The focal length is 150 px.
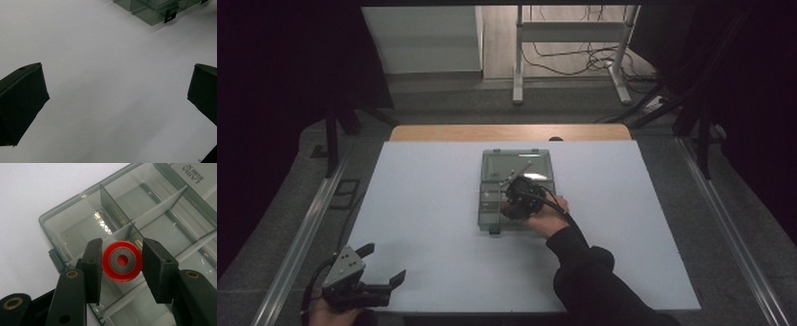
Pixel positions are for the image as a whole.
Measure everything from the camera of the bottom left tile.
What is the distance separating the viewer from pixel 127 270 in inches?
3.42

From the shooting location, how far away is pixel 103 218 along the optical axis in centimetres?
16.8

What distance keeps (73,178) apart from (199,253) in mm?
172

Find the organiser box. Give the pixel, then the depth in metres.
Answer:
[183, 231], 0.163 metres

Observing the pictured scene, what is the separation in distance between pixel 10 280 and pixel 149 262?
14.6 centimetres

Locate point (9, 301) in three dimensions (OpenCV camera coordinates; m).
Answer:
(-0.038, 0.022, 0.055)

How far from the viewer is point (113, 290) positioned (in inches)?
5.82

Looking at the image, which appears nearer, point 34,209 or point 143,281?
point 143,281

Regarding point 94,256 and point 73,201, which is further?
point 73,201

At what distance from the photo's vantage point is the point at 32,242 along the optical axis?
0.535ft

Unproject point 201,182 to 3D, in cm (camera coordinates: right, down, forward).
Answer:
(11.3, -7.5, 17.8)

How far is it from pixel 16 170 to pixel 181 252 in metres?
0.226

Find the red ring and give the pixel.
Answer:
(121, 261)

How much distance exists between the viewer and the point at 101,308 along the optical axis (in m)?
0.143

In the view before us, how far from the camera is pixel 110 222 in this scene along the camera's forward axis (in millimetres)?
167

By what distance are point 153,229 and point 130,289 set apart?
6.9 centimetres

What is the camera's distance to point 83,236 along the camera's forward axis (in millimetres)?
163

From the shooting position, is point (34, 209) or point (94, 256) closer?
point (94, 256)

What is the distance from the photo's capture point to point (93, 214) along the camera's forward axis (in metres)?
0.169
